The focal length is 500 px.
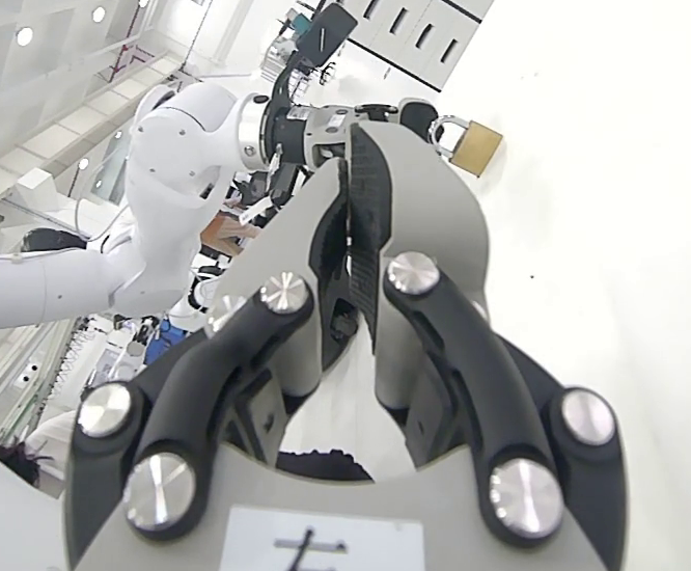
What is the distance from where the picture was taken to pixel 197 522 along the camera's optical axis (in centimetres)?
6.9

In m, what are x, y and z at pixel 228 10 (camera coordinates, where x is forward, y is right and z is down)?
(5.639, -1.473, -3.452)

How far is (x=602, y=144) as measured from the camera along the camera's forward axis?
30.5 centimetres

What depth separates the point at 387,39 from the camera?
2054 mm

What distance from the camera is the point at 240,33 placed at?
5.739 meters

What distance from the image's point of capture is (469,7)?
196.3 cm

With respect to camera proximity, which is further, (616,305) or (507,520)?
(616,305)

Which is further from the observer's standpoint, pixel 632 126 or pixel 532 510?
pixel 632 126

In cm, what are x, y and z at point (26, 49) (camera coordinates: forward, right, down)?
(440.5, -325.0, -232.2)

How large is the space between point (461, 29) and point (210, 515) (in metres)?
2.320

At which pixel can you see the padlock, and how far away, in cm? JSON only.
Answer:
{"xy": [471, 145], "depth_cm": 44.2}

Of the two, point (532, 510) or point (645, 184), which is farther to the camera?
point (645, 184)

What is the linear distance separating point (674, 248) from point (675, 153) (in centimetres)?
5.4

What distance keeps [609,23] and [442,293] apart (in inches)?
14.18

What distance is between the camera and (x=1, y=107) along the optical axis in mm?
4501

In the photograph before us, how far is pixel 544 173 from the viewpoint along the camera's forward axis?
357 mm

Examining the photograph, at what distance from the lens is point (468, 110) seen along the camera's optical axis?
527mm

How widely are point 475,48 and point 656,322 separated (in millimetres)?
455
